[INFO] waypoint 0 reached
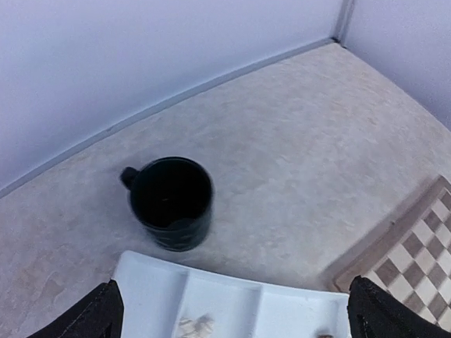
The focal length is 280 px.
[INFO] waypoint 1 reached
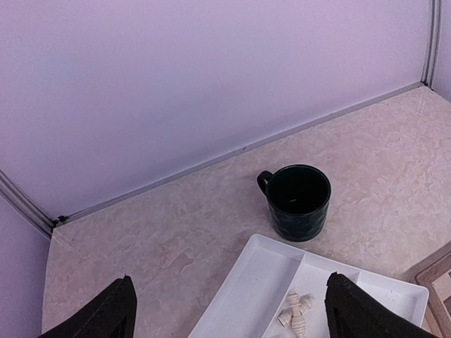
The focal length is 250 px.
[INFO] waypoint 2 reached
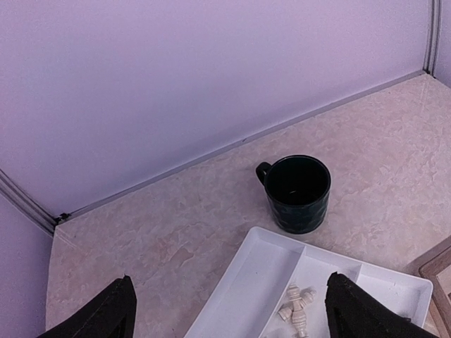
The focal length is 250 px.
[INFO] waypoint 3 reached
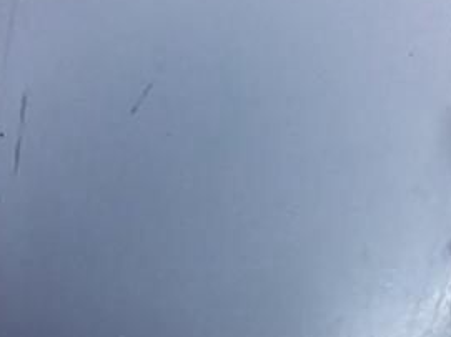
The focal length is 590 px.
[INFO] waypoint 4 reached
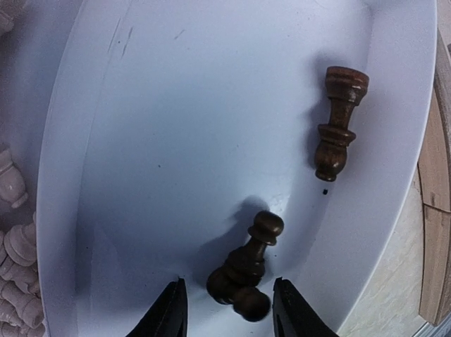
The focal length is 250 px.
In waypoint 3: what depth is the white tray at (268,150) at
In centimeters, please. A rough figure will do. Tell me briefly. About 8 centimeters from the camera.
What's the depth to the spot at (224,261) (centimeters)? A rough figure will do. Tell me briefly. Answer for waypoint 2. Roughly 36 centimeters from the viewpoint.
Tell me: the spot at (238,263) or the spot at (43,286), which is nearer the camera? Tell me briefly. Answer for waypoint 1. The spot at (238,263), I think.
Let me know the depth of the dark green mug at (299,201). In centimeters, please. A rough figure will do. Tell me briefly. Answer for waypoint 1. About 38 centimeters.
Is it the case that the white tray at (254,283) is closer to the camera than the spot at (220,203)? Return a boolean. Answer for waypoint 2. True
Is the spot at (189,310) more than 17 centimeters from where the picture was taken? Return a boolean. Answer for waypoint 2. True
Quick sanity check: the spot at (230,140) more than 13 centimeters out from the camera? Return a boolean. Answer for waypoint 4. False
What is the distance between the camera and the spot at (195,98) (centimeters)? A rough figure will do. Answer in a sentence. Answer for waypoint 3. That's 8 centimeters.
